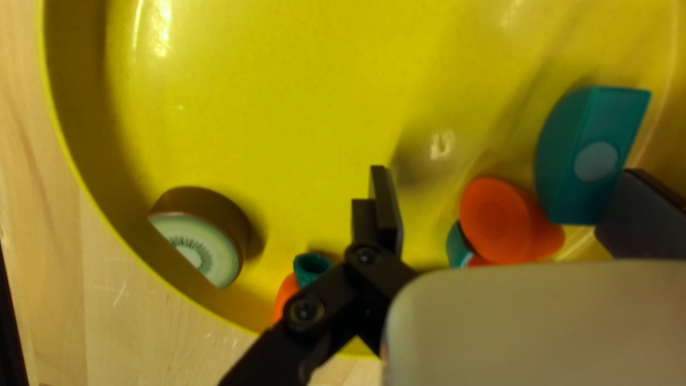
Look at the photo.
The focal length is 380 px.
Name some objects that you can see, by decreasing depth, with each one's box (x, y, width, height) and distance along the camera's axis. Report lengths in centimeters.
- teal toy piece: [293, 253, 41, 36], 18.8 cm
- teal toy piece: [446, 222, 28, 46], 17.8 cm
- toy kiwi half: [148, 187, 104, 102], 16.7 cm
- orange toy carrot piece: [459, 177, 106, 87], 15.8 cm
- yellow plate: [41, 0, 645, 332], 15.6 cm
- teal toy piece: [535, 86, 116, 139], 13.4 cm

